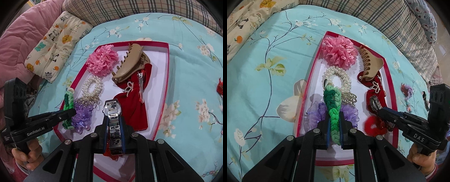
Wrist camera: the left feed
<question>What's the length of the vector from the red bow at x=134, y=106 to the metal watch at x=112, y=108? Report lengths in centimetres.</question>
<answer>approximately 3.3 cm</answer>
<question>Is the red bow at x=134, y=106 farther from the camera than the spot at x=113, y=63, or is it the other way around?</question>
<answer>the spot at x=113, y=63</answer>
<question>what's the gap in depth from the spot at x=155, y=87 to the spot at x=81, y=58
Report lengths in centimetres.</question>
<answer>approximately 16.9 cm</answer>
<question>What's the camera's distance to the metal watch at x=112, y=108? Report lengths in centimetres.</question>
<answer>approximately 13.1 cm</answer>
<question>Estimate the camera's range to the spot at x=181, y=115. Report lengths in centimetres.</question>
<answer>approximately 10.2 cm</answer>
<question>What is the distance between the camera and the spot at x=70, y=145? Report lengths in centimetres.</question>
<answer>approximately 6.1 cm</answer>
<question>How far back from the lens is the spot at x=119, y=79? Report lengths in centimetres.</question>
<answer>approximately 15.8 cm</answer>
